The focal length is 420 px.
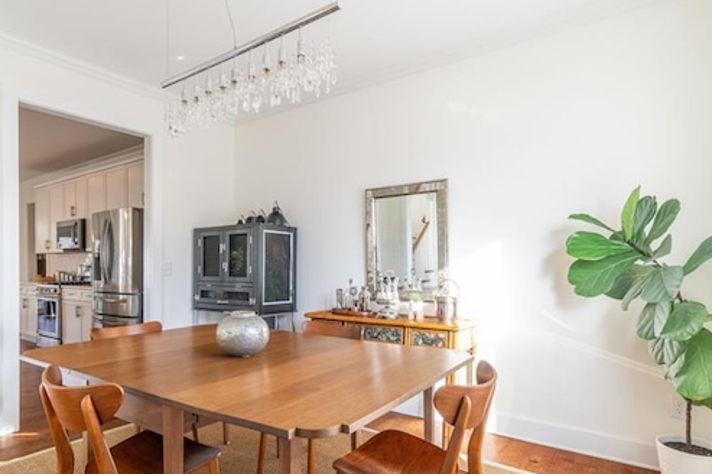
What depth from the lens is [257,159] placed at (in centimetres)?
445

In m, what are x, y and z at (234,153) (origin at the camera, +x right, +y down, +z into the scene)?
(-1.33, -0.90, 4.64)

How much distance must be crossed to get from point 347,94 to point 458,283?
1945mm

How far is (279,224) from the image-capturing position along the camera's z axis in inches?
154

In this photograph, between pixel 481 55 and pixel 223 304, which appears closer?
pixel 481 55

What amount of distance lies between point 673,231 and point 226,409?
8.55ft

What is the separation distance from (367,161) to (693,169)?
2.20 meters

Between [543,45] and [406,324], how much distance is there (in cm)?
209

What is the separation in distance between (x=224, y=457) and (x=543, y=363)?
2112 mm

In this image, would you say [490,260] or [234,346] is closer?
[234,346]

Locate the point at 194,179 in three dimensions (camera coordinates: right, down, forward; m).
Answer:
(-1.62, -0.56, 4.23)

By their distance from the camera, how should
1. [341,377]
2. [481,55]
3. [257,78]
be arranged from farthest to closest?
[481,55], [257,78], [341,377]

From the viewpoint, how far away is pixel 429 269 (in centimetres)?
328

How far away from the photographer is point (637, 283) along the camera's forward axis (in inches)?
84.2

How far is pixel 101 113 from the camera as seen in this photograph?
11.5ft

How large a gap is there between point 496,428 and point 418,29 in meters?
2.81

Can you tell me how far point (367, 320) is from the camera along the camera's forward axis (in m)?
3.06

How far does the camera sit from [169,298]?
13.2 ft

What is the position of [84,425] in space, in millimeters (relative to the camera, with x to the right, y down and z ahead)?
(-756, 525, 1136)

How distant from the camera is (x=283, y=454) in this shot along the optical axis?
3.38 feet

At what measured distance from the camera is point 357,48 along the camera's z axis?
320 cm

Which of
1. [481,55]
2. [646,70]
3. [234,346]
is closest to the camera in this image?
[234,346]

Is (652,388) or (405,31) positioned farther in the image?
(405,31)
